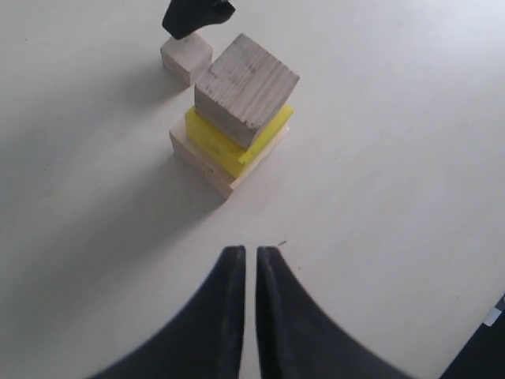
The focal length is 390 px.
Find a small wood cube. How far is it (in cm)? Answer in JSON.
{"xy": [246, 86], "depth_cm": 24.4}
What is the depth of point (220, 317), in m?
0.078
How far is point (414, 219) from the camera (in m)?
0.442
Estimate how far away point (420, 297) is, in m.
0.426
